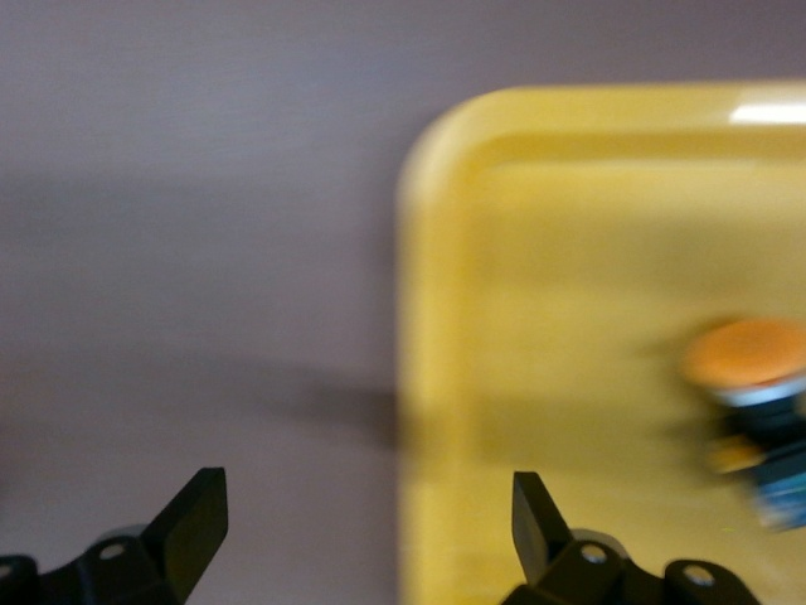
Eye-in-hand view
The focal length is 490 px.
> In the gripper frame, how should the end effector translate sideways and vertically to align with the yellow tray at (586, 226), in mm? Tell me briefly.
Go 85 millimetres to the right and 87 millimetres up.
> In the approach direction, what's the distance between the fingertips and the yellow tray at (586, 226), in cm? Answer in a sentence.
Projected onto the approach axis, the distance from the fingertips to the yellow tray at (586, 226) comes to 4.6 centimetres.
